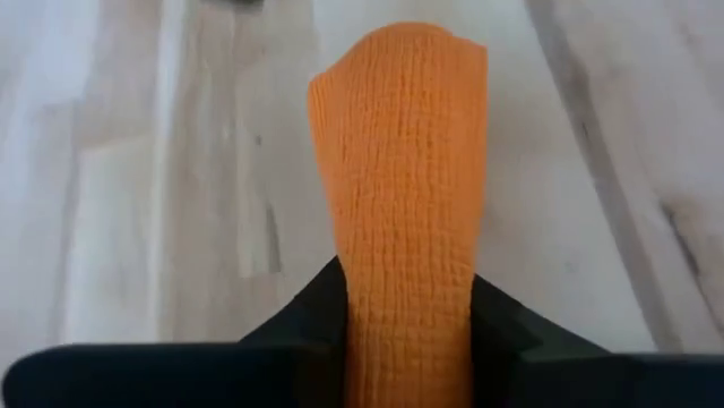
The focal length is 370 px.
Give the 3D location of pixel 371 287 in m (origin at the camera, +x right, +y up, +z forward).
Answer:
(0.002, -0.017, 0.074)

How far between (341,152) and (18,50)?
260mm

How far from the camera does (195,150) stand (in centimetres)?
16.9

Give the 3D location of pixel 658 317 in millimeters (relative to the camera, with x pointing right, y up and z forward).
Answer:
(88, -33, 108)

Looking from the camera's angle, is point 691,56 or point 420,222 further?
point 691,56

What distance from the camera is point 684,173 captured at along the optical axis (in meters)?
0.118

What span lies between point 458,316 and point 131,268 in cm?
14.8

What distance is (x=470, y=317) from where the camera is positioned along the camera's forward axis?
0.246 ft

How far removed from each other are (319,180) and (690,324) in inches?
5.09

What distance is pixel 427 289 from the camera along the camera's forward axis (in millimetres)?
73

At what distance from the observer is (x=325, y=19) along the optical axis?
172 millimetres

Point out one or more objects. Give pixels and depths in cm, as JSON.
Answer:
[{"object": "orange bandage roll", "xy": [402, 170], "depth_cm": 8.0}]

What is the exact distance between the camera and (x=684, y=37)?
0.130 metres

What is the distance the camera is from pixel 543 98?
0.136m

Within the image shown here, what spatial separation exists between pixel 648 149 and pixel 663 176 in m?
0.010

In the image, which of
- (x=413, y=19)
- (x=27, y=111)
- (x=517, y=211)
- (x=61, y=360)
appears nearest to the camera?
(x=61, y=360)

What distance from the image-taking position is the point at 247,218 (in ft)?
0.498

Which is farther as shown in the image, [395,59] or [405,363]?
[395,59]
